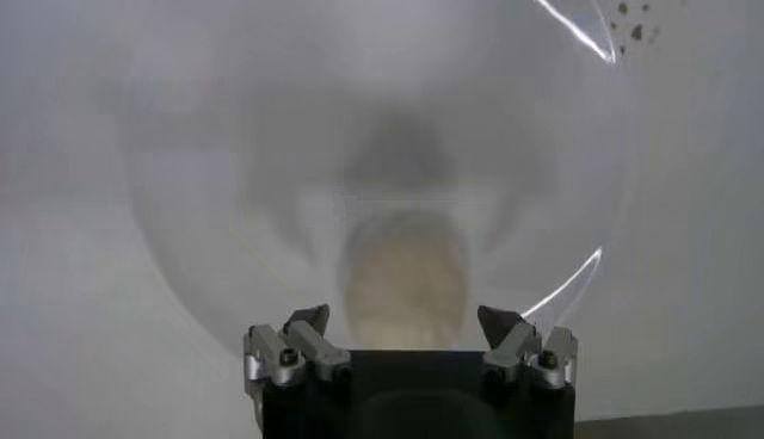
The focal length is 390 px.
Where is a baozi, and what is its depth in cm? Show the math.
Position in the image: (404, 291)
Edges: (344, 291), (466, 291)
Size in pixels = 466 - 344 = 122 px
Physical size ≈ 8.5 cm
Depth = focal length · physical size / size in pixels = 390 · 8.5 / 122 = 27.2 cm
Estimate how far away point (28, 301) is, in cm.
24.8
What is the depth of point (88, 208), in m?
0.247
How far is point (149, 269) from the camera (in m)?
0.254
